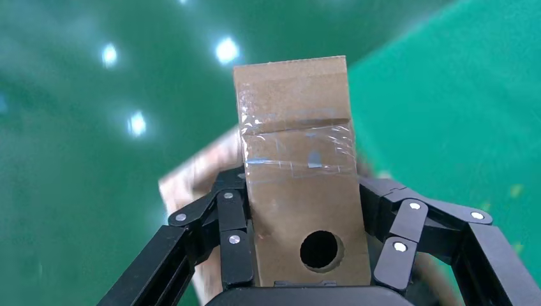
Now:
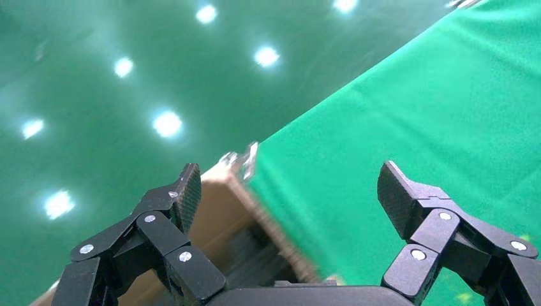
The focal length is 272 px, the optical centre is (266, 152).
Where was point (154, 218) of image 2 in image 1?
on the gripper
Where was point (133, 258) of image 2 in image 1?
on the gripper
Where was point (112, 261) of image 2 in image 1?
on the gripper
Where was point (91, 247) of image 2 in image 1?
on the gripper
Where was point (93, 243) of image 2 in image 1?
on the gripper
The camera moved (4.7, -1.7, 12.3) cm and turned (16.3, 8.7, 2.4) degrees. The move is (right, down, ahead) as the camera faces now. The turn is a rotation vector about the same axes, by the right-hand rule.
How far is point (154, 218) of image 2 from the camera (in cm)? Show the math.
Same point in image 1: it moves with the camera, so can't triangulate
Depth by eye ≈ 10.5 cm
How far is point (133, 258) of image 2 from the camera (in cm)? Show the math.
Same point in image 1: it moves with the camera, so can't triangulate
Depth by eye ≈ 10.0 cm
